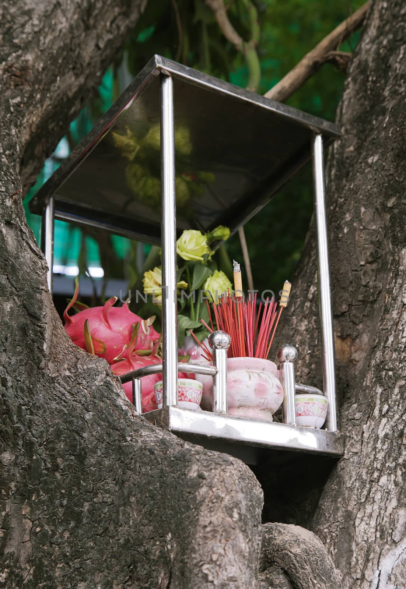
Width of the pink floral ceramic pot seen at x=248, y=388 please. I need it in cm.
11 centimetres
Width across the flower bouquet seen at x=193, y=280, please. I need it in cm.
14 centimetres
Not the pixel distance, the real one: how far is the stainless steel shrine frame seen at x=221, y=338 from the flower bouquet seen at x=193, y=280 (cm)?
30 centimetres
